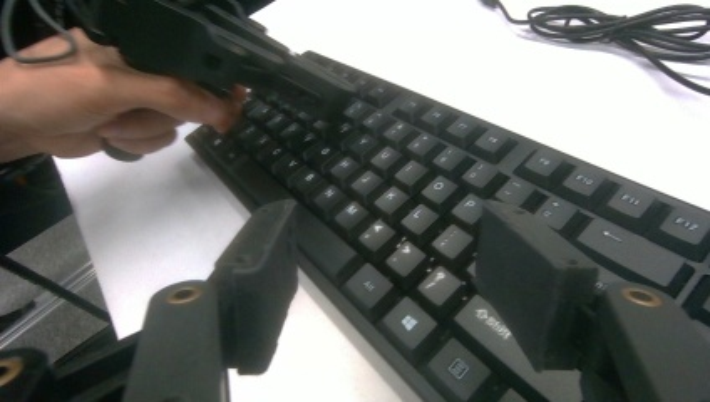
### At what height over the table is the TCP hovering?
I'd estimate 2.7 inches.

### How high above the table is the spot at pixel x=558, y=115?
It's 0.0 inches up.

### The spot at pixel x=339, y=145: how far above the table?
It's 0.6 inches up.

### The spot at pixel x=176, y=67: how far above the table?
It's 3.6 inches up.

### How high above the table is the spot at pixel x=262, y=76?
It's 2.9 inches up.

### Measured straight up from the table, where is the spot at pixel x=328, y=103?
It's 1.9 inches up.

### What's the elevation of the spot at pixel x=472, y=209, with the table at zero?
It's 0.8 inches up.

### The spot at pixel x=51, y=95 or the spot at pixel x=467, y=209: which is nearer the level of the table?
It's the spot at pixel x=467, y=209.

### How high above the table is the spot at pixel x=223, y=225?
It's 0.0 inches up.

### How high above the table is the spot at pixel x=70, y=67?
It's 4.1 inches up.

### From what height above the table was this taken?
The camera is at 6.3 inches.

